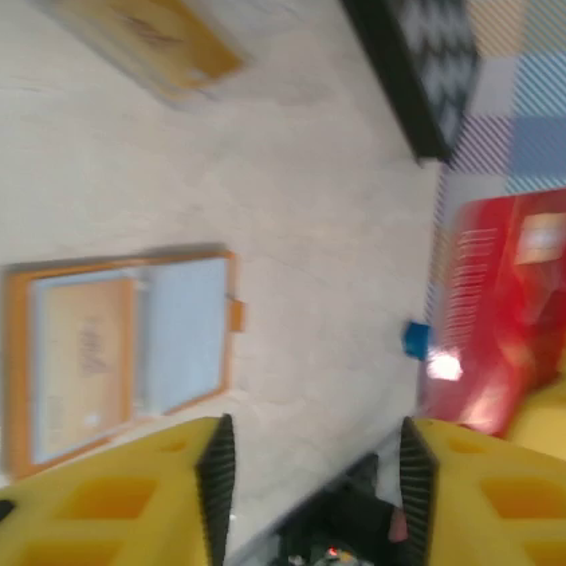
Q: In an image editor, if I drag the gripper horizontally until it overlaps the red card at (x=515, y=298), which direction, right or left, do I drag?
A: right
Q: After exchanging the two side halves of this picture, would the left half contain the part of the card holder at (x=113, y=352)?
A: no
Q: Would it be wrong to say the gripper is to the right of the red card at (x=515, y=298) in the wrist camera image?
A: yes
